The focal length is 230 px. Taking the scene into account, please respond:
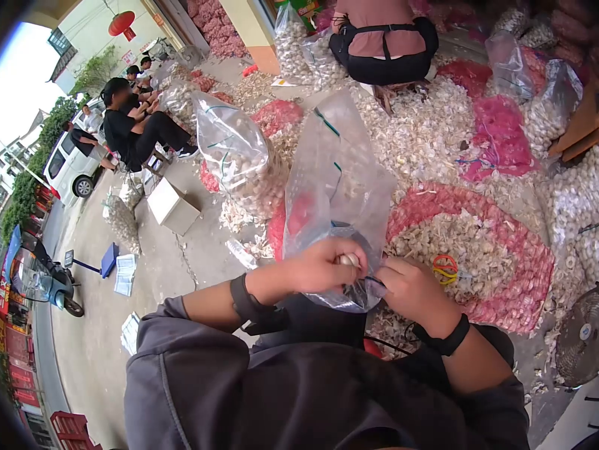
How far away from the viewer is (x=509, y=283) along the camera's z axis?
1.777ft

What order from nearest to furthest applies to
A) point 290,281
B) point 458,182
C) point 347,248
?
point 290,281, point 347,248, point 458,182

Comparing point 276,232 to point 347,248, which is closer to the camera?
point 347,248

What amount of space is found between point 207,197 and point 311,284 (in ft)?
4.266

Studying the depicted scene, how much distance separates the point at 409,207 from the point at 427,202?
107mm

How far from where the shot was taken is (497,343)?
0.291m

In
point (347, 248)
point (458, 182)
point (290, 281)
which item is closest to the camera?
point (290, 281)

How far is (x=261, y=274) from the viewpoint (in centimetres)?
29.9

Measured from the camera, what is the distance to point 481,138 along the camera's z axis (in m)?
0.867

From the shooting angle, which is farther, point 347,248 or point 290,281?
point 347,248

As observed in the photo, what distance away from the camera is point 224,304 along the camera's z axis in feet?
0.996

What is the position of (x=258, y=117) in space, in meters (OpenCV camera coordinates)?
(-0.309, -0.780, 1.530)

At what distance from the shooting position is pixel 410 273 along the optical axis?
0.285m

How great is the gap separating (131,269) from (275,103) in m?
2.015

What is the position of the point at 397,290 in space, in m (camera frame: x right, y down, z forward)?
(0.135, 0.090, 0.288)

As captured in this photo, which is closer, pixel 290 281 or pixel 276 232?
pixel 290 281

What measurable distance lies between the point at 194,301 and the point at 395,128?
120.1 cm

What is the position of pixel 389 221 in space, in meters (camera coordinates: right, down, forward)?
(0.343, -0.014, 0.832)

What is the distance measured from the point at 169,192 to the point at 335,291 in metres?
1.264

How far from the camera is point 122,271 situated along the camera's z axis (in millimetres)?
1864

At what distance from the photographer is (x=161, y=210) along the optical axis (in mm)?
1186

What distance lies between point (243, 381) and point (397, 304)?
227 millimetres

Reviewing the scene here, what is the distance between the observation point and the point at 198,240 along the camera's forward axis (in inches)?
49.92
